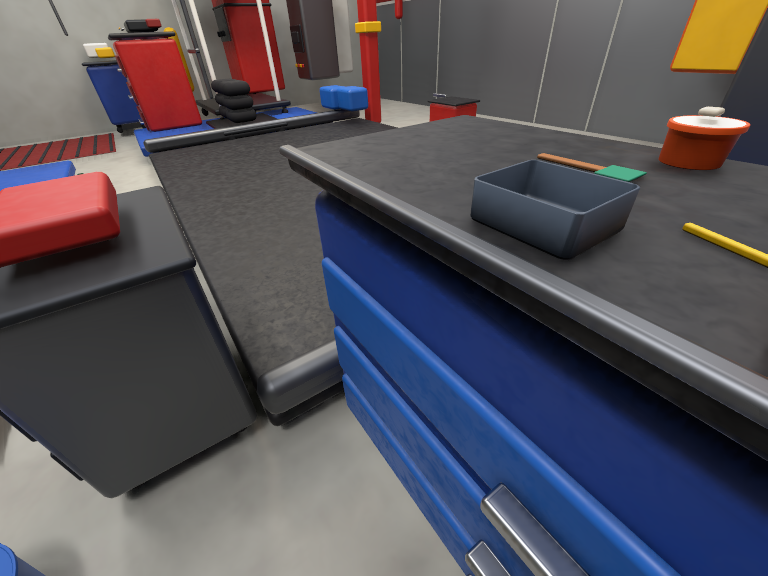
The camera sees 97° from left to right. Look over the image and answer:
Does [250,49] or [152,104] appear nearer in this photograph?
[152,104]

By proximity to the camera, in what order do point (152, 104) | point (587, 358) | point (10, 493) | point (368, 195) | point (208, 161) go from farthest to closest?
point (152, 104), point (208, 161), point (10, 493), point (368, 195), point (587, 358)

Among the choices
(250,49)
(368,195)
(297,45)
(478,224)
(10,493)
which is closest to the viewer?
(478,224)

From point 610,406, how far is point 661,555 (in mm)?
155

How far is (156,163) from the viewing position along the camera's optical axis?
3.739 meters

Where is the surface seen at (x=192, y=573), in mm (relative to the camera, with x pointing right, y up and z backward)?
(-512, -764, -910)

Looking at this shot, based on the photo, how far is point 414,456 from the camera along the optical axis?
755 millimetres

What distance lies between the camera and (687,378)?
21.6cm

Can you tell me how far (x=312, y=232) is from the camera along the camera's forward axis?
221.9 cm

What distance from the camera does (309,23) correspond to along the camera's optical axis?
16.836 ft

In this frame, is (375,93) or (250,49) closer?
(375,93)

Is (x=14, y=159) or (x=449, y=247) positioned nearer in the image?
(x=449, y=247)

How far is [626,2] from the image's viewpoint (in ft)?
12.310

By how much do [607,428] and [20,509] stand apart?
1629mm

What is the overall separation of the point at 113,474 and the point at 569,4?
5.992 metres

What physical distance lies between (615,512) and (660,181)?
1.418 feet

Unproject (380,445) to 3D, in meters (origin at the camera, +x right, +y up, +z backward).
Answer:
(-0.010, -0.446, -0.963)

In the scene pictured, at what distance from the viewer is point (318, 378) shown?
3.699 feet

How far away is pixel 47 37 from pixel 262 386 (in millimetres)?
7479

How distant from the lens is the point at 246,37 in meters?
5.741

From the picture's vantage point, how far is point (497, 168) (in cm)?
55.9

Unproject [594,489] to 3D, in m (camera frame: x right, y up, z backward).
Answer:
(0.226, -0.216, -0.365)

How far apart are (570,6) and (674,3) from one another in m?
1.146
